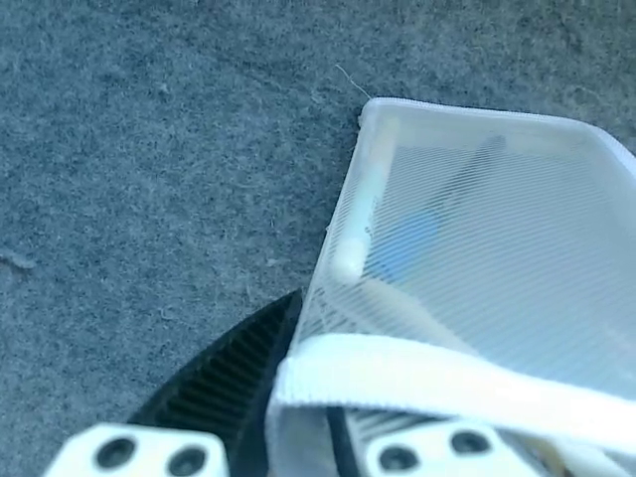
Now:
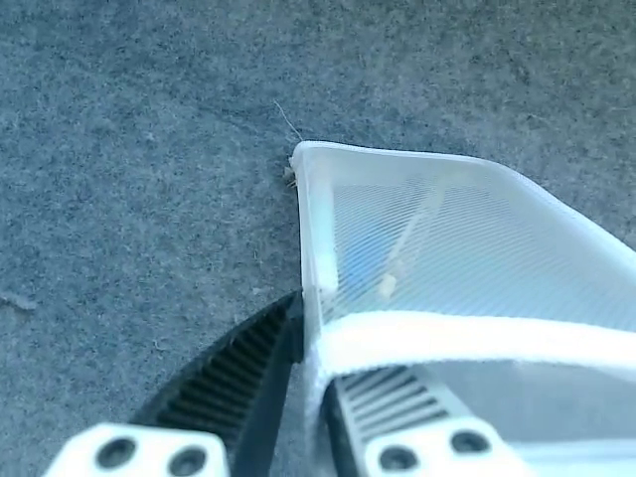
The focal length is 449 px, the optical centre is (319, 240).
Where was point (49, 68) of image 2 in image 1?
[54, 5]
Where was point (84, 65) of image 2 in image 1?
[94, 3]
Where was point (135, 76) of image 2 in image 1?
[149, 18]
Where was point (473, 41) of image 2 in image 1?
[523, 1]
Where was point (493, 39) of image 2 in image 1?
[545, 1]
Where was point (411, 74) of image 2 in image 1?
[453, 33]
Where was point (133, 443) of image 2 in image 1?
on the gripper
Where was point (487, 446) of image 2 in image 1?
on the gripper
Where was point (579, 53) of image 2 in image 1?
out of view
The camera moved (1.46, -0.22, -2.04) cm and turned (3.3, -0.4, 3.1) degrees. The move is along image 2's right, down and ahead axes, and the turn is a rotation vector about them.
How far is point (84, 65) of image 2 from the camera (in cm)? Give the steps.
Same point in image 1: (94, 3)
Lens distortion: small
Without the rotation = (94, 3) rotated by (-3.3, 0.4, -3.1) degrees = (93, 48)
Disparity in y = 48 − 65 = -17 px
Pixels from centre = 48 − 240 = -192 px
Depth = (focal length × move down − pixels from centre × move ahead) ÷ disparity = (449 × (-0.22) − (-192) × (-2.04)) ÷ (-17) = (-98.78 − 391.68) ÷ (-17) = -490.46 ÷ (-17) = 28.9 cm
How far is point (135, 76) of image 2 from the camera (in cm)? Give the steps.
Same point in image 1: (149, 18)
Lens distortion: small
Without the rotation = (149, 18) rotated by (-3.3, 0.4, -3.1) degrees = (146, 59)
Disparity in y = 59 − 76 = -17 px
Pixels from centre = 59 − 240 = -181 px
Depth = (focal length × move down − pixels from centre × move ahead) ÷ disparity = (449 × (-0.22) − (-181) × (-2.04)) ÷ (-17) = (-98.78 − 369.24) ÷ (-17) = -468.02 ÷ (-17) = 27.5 cm
